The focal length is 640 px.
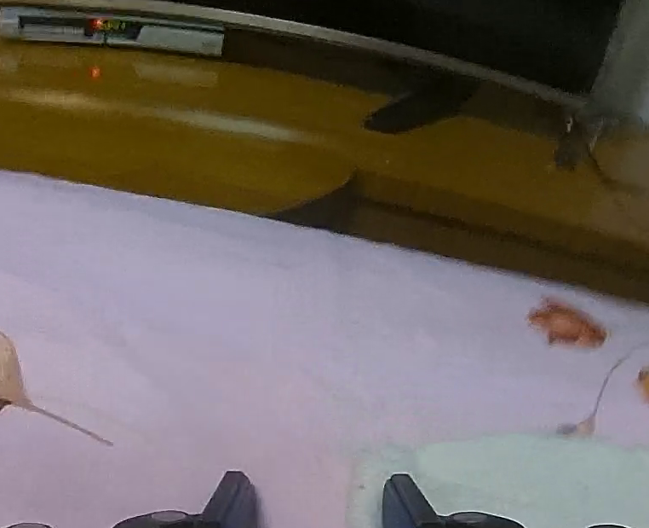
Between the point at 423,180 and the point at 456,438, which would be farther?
the point at 423,180

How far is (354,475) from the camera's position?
0.15 meters

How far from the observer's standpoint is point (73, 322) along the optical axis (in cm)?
17.6

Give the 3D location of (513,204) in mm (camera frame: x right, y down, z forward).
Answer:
(159, -53, 525)

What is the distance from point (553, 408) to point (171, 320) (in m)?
0.12

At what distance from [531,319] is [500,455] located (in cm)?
7.8

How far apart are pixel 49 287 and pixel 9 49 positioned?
566 mm

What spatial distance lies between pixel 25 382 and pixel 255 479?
66mm

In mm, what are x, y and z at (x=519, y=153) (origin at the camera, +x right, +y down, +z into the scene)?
(199, -115, 626)

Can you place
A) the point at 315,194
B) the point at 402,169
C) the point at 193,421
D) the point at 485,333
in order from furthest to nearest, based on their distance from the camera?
1. the point at 402,169
2. the point at 315,194
3. the point at 485,333
4. the point at 193,421

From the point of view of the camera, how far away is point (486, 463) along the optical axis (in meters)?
0.16

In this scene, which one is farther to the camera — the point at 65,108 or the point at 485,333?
the point at 65,108

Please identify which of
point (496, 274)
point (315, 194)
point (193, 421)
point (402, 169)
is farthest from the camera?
point (402, 169)

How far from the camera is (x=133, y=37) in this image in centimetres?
64.1

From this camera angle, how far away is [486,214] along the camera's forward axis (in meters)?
0.53

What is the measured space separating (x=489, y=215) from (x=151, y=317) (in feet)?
1.29

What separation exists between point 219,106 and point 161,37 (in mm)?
145

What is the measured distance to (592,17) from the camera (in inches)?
23.06

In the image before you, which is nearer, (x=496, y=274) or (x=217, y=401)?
(x=217, y=401)

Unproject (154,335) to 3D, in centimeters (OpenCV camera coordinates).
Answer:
(-4.9, 2.0, 17.9)

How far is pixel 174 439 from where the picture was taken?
15.0 centimetres

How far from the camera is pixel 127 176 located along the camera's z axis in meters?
0.46

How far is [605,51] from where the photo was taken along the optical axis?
60.5 cm
